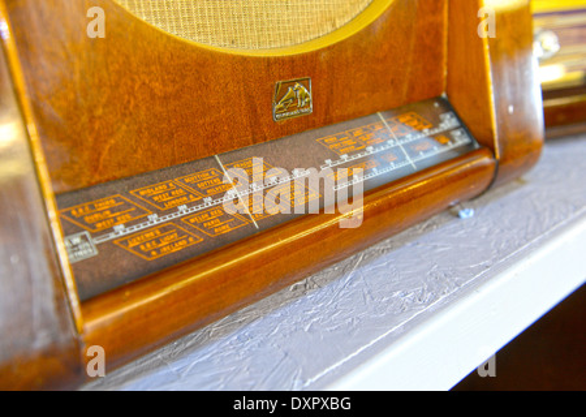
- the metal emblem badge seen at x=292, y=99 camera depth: 581 mm
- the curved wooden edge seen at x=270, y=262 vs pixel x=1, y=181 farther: the curved wooden edge seen at x=270, y=262
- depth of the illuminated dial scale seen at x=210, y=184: 546 mm
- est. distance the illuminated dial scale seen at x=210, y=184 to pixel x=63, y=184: 102 mm
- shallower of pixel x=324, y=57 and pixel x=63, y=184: pixel x=63, y=184
